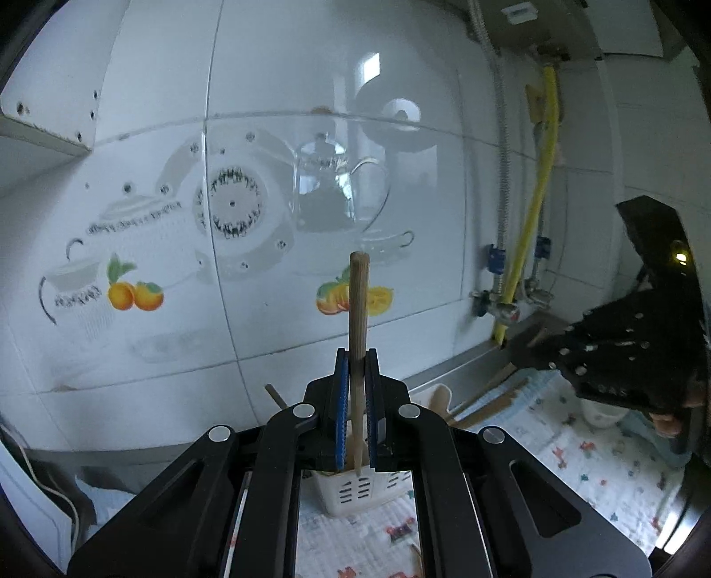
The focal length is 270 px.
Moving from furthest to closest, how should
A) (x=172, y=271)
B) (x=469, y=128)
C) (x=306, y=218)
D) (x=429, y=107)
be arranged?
1. (x=469, y=128)
2. (x=429, y=107)
3. (x=306, y=218)
4. (x=172, y=271)

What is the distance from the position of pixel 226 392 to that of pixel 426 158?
373 millimetres

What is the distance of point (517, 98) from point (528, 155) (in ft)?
0.386

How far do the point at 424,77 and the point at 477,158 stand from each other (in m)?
0.146

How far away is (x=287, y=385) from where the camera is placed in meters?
0.311

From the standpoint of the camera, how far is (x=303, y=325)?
0.979 feet

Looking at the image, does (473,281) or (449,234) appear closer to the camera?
(449,234)

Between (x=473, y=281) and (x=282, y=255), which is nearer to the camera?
(x=282, y=255)

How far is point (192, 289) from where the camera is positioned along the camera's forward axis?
230mm

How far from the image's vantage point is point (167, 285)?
217 millimetres

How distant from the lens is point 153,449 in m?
0.237

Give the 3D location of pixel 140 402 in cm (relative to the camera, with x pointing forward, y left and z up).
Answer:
(22.3, 25.3, -13.3)

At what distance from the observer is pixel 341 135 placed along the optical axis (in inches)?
10.07

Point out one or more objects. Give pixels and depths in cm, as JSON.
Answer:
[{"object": "white slotted utensil holder", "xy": [356, 491], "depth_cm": 25.2}, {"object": "wooden chopstick", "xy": [358, 311], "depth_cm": 11.1}]

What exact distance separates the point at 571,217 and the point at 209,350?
2.277 ft

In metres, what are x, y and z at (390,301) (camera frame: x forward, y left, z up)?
(0.345, -0.041, -0.017)

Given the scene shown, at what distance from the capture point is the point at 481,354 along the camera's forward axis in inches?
17.80

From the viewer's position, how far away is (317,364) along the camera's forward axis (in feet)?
1.056
